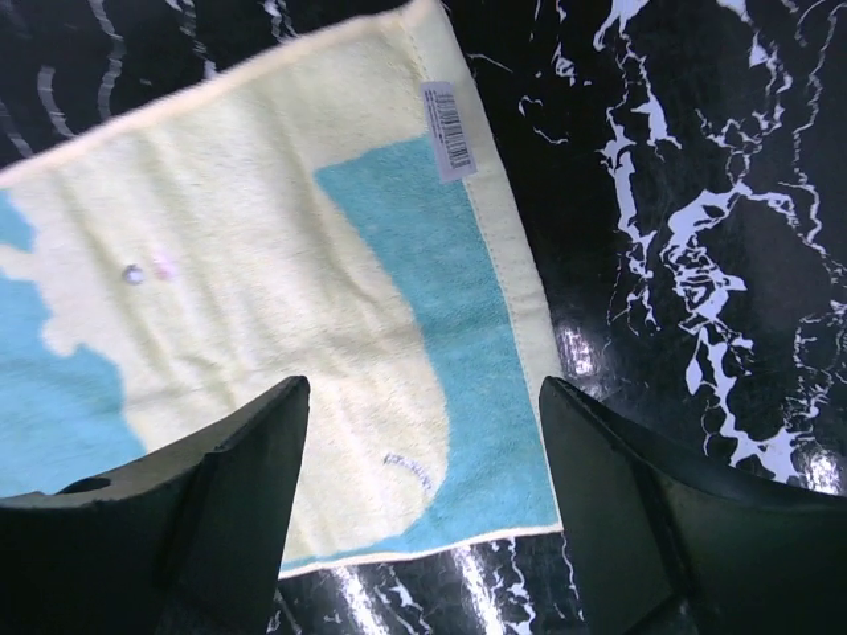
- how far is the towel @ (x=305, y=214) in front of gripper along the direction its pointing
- Around 0.095 meters.
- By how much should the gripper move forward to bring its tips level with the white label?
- Around 0.098 meters.
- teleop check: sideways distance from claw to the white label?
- Right: 0.012 meters.
